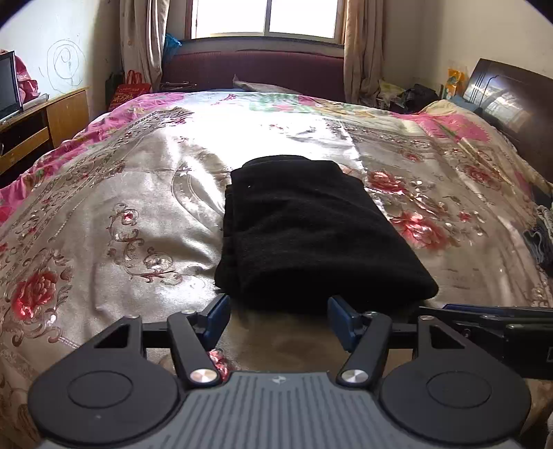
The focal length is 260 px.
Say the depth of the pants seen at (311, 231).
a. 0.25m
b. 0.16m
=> a
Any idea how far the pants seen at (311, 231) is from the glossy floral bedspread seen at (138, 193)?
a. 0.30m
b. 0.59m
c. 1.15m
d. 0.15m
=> a
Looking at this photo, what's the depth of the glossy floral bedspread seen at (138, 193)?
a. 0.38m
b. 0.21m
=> a
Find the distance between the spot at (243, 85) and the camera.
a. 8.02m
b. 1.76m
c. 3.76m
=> b
